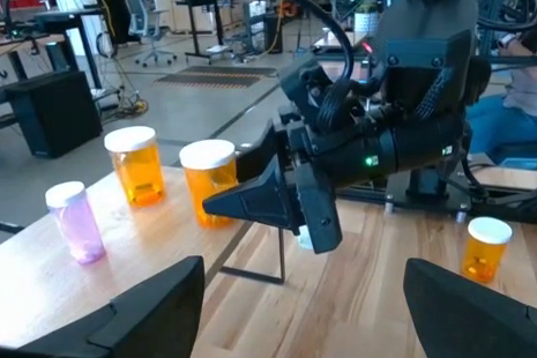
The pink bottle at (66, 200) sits 10.6 in from the camera.
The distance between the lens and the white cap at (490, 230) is 17.1 in.
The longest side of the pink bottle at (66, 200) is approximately 2.5 in.
